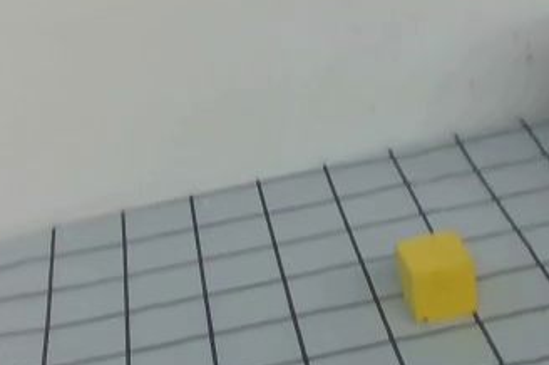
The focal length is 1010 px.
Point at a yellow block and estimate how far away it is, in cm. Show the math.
Pixel: (437, 275)
Edge pixels: (429, 235), (446, 319)
Size in the image = √((446 - 429)² + (319 - 235)²) = 86 px
Actual size ≈ 4.6 cm
Distance = focal length × actual size / size in the image = 1010 × 4.6 / 86 = 54.0 cm
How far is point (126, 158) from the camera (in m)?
0.680
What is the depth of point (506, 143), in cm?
70.9
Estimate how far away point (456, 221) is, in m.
0.634
